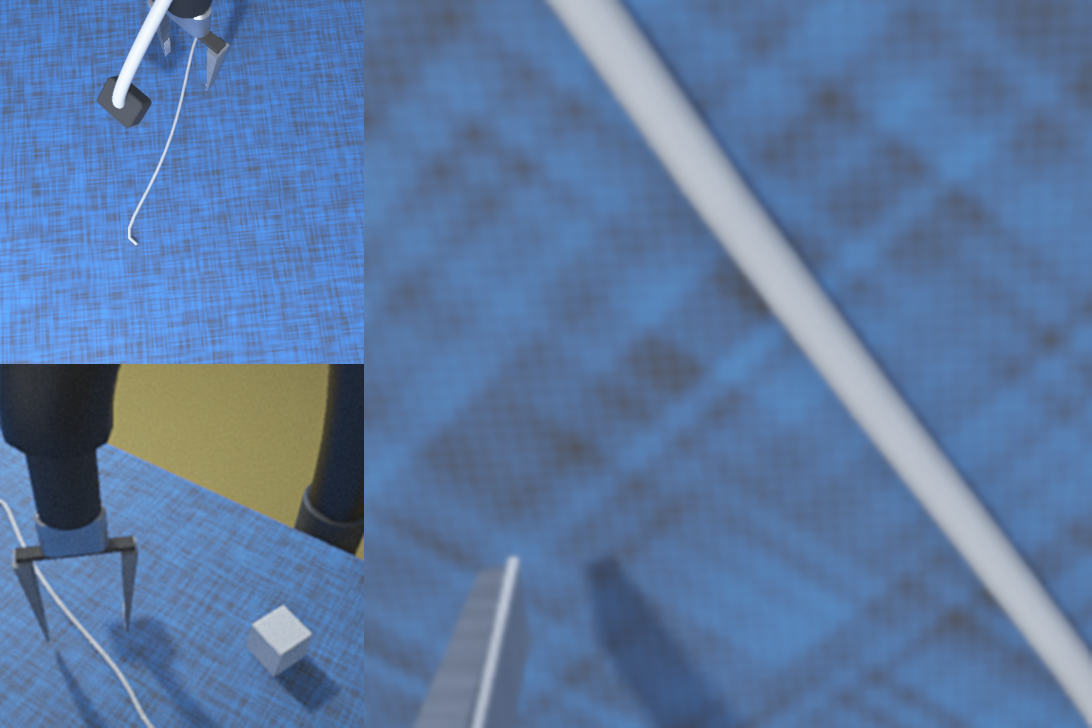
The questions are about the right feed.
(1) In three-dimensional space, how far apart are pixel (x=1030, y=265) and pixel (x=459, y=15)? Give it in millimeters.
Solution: about 51 mm
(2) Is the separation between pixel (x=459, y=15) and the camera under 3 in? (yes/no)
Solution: no
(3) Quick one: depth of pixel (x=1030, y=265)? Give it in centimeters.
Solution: about 14.2 cm
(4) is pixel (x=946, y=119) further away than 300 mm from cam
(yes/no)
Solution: no
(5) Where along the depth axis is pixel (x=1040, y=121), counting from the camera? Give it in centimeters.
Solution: about 13.4 cm
